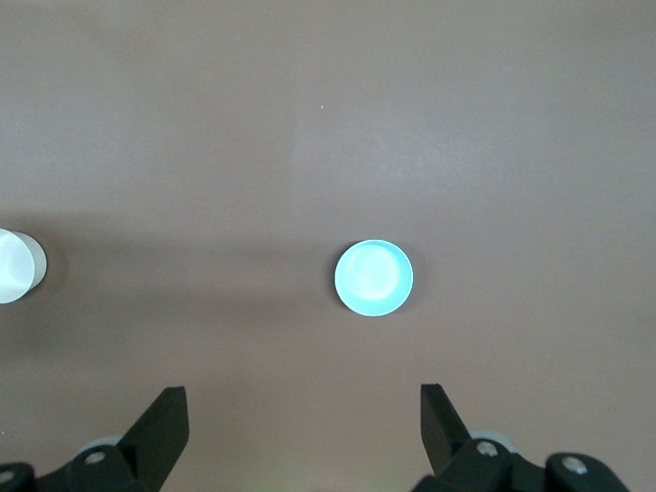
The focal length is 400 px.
What's the distance to pixel (104, 328) from the camera position?
[A] 287.1 centimetres
[B] 67.0 centimetres
[C] 138.7 centimetres
[B]
What's the distance to pixel (615, 310) from the camera position?
[A] 135.1 centimetres
[B] 65.2 centimetres
[B]
What's the distance to pixel (529, 240) from the camera position?
[A] 32.7 centimetres
[B] 125.3 centimetres
[C] 16.7 centimetres
[D] 64.0 centimetres
[D]
What's the distance to pixel (214, 251) from the camera position?
[A] 195.7 centimetres
[B] 65.1 centimetres
[C] 94.0 centimetres
[D] 135.6 centimetres
[B]
What's the distance to pixel (187, 346) from the camera position?
[A] 16.0 centimetres
[B] 32.8 centimetres
[C] 67.1 centimetres
[D] 137.3 centimetres
[C]
